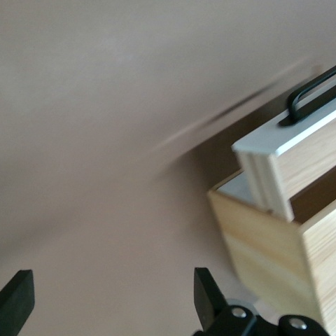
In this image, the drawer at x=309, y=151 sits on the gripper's right.
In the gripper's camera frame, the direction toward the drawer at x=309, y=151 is up.
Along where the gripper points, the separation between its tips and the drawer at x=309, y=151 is 22 centimetres.
